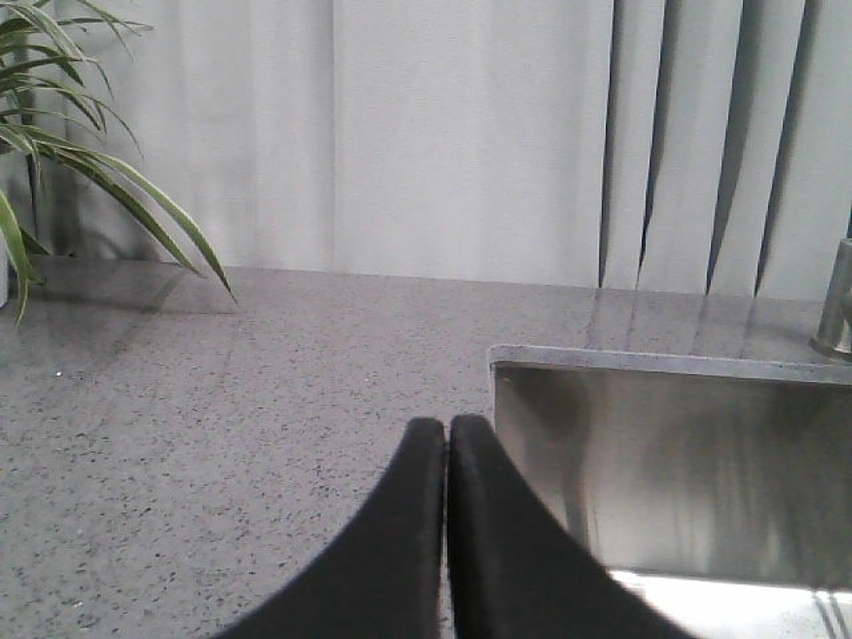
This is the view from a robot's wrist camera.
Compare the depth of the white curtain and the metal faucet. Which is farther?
white curtain

